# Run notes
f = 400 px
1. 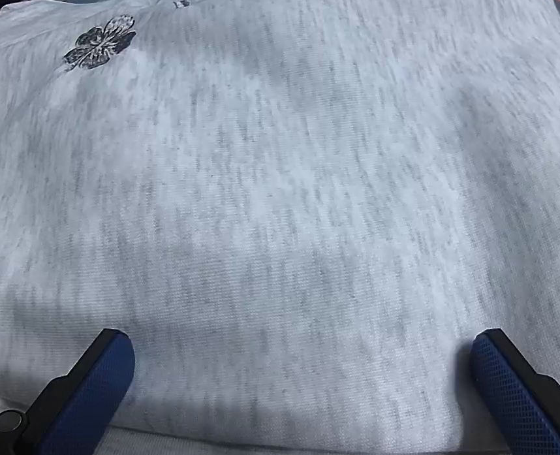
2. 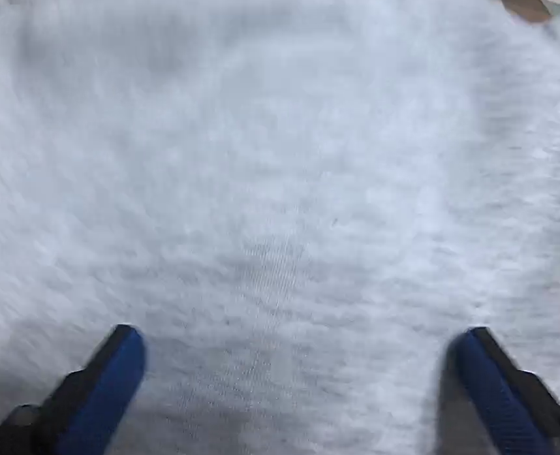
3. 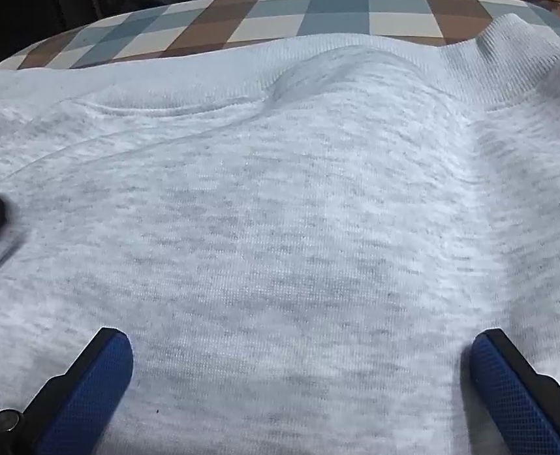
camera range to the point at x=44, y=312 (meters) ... 0.111
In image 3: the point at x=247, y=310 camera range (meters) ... 0.106
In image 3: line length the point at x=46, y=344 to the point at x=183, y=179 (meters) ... 0.070
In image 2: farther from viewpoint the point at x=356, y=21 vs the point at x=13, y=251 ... point at x=356, y=21
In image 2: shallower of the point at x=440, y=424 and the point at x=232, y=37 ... point at x=440, y=424
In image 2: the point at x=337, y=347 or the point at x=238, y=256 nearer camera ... point at x=337, y=347
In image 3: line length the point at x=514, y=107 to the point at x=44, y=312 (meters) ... 0.208
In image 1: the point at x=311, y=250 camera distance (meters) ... 0.113
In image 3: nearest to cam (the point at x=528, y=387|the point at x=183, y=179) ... point at x=528, y=387
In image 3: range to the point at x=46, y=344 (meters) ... 0.105
